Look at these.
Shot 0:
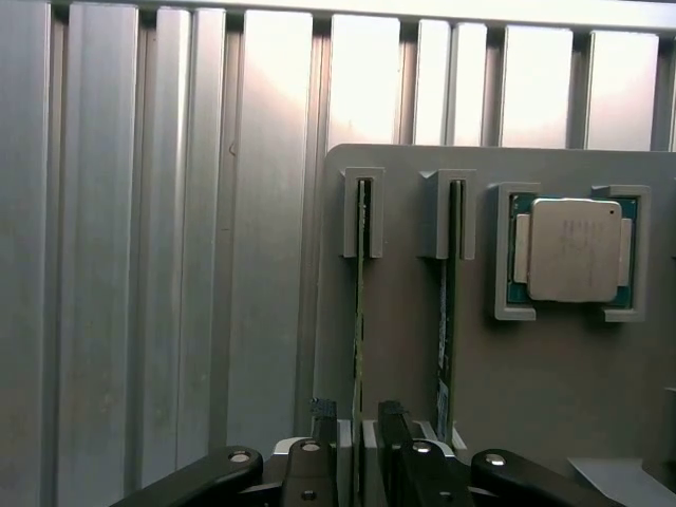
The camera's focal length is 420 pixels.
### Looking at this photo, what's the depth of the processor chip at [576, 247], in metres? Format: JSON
{"answer_m": 0.171}

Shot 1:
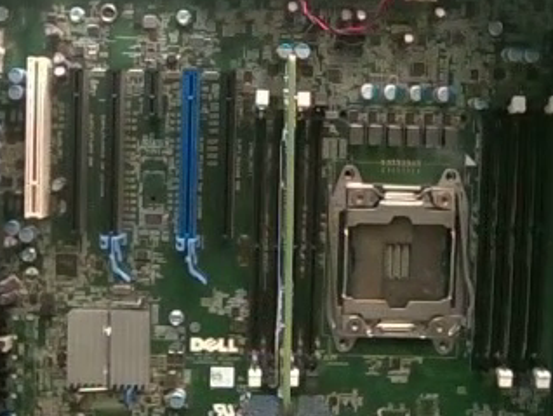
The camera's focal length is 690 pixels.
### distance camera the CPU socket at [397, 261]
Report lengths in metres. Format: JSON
{"answer_m": 0.381}

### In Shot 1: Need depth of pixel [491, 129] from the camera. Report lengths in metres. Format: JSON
{"answer_m": 0.377}

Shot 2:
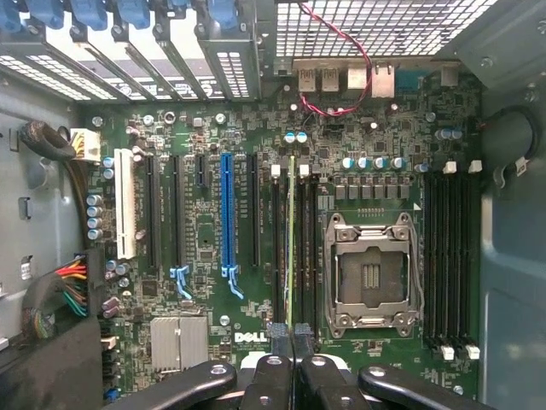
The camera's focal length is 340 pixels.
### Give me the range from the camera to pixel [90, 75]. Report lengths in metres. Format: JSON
{"answer_m": 0.208}

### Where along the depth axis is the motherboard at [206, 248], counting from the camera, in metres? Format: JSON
{"answer_m": 0.275}

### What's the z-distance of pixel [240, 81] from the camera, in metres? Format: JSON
{"answer_m": 0.222}

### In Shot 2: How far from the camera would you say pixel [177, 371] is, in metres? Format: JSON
{"answer_m": 0.273}

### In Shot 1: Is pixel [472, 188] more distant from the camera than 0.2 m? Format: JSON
{"answer": true}

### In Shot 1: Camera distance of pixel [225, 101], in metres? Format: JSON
{"answer_m": 0.368}

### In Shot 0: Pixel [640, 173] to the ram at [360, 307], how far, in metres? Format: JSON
{"answer_m": 0.141}

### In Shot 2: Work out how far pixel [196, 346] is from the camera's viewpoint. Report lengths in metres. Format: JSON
{"answer_m": 0.272}

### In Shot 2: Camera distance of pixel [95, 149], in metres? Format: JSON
{"answer_m": 0.263}

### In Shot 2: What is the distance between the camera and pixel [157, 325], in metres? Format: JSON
{"answer_m": 0.268}

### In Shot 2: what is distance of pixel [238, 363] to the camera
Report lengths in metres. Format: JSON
{"answer_m": 0.278}

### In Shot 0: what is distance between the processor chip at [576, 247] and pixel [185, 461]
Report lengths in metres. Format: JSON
{"answer_m": 0.199}

